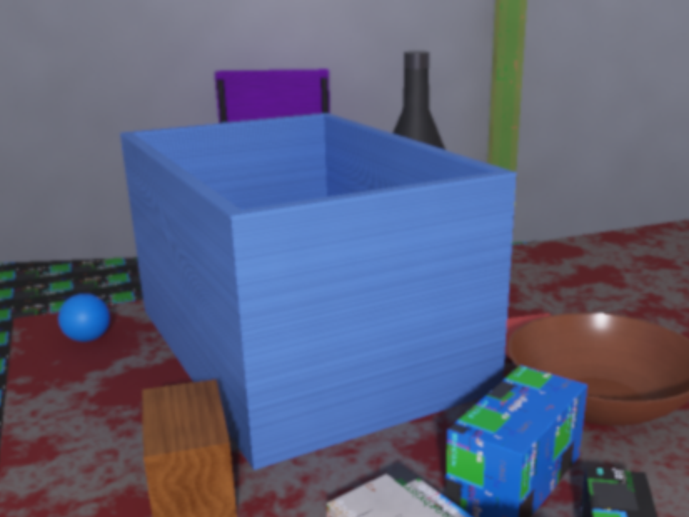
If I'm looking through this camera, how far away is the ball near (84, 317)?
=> 33.0 inches.
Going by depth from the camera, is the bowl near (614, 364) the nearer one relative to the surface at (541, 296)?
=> Yes.
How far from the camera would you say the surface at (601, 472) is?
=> 21.3 inches.
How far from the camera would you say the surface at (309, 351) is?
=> 24.2 inches.
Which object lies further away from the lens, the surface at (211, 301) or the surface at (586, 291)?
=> The surface at (586, 291).
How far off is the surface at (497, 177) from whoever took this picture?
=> 25.6 inches.
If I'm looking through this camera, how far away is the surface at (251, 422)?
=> 24.0 inches.
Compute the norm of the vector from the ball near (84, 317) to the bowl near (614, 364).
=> 22.4 inches.
